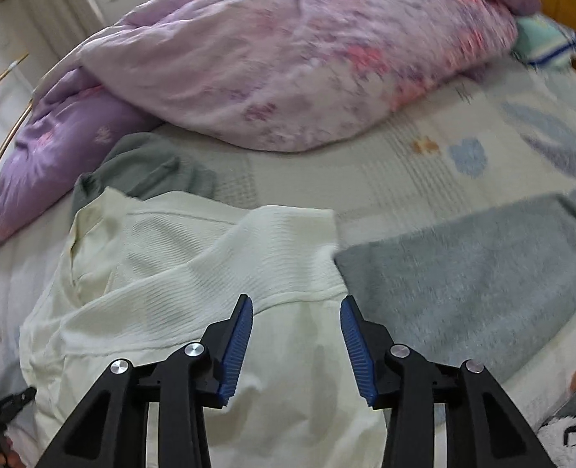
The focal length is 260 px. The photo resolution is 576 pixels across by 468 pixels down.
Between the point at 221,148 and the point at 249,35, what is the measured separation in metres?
0.163

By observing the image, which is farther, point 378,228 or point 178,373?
point 378,228

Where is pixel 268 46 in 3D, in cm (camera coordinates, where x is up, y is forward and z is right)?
(23.0, 25.7, -2.6)

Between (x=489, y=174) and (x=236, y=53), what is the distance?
343 millimetres

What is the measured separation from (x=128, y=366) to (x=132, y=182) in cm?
30.7

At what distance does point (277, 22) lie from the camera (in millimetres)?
256

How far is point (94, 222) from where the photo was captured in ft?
0.904

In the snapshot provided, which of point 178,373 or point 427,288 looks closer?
point 178,373

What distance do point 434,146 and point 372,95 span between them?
9.3 cm

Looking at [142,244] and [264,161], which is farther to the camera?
[264,161]

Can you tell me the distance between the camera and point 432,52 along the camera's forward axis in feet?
0.730

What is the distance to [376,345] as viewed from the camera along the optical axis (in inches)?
3.23

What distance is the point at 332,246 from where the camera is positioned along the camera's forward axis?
0.696 ft

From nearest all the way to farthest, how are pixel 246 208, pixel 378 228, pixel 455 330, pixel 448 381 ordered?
pixel 448 381
pixel 455 330
pixel 378 228
pixel 246 208

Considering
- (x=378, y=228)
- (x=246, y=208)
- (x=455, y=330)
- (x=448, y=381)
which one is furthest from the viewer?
(x=246, y=208)

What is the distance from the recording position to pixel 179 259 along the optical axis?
9.52 inches

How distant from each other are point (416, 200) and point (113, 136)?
452 mm

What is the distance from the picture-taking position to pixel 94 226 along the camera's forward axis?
0.895ft

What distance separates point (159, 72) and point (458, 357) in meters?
0.477

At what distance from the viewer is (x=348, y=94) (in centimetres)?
24.4

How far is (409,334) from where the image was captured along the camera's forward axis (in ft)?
0.604

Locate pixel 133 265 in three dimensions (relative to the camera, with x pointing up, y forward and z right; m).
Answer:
(-0.033, 0.236, -0.163)

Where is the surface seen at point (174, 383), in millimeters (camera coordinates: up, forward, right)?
(-43, 61, -33)
